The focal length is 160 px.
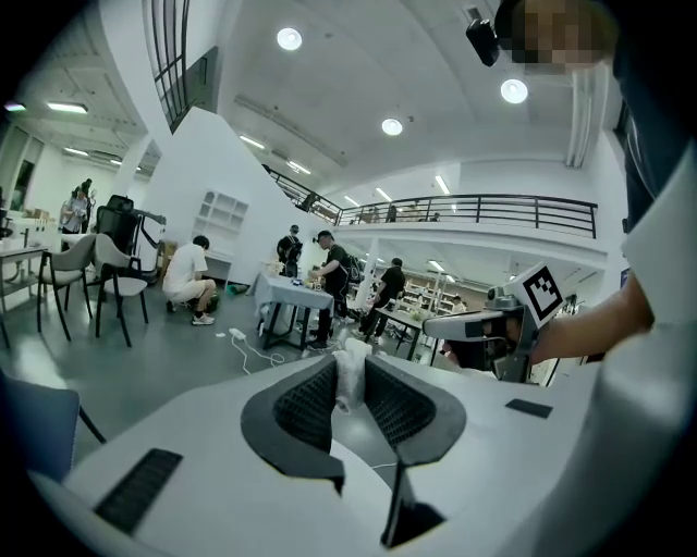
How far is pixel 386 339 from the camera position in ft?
12.080

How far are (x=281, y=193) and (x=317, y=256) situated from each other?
3137 mm

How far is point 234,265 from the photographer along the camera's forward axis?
3.799 metres

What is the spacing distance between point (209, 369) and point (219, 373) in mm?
109

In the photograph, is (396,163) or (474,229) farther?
(396,163)

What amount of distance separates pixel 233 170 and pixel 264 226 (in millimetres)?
1707

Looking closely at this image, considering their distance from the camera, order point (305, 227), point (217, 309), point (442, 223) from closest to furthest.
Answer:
1. point (217, 309)
2. point (442, 223)
3. point (305, 227)

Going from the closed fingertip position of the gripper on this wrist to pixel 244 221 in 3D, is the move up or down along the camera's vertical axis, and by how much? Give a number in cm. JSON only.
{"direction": "up", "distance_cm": 145.7}

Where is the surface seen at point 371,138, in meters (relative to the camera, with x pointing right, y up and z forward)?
(0.984, 5.768, 5.726)

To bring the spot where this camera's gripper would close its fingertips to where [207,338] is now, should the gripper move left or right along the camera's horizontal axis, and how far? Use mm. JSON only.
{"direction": "left", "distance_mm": 1666}

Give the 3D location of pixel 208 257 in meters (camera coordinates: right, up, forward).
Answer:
(-3.334, 0.435, 3.230)

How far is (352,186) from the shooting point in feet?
29.327

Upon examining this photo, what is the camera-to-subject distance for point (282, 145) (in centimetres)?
717.3

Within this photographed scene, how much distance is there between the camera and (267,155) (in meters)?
7.675

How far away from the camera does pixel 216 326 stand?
72.34 inches

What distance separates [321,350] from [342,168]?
9086mm

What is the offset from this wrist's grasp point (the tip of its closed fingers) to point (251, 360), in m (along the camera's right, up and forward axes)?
(-1.058, -0.868, 1.402)

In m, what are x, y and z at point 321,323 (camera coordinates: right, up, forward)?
(-0.428, -0.774, 2.565)

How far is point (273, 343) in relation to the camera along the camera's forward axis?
1958mm

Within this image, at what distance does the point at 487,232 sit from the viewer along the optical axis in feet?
10.251

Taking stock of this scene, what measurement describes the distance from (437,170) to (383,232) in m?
3.986

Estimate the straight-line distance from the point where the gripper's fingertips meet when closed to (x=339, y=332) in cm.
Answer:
357.5

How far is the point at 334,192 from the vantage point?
9.650 meters

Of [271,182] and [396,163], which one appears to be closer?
[271,182]

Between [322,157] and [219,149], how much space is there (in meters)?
6.080

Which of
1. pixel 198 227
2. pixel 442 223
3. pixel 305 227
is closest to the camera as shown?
pixel 198 227

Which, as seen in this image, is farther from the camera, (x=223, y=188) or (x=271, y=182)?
(x=271, y=182)
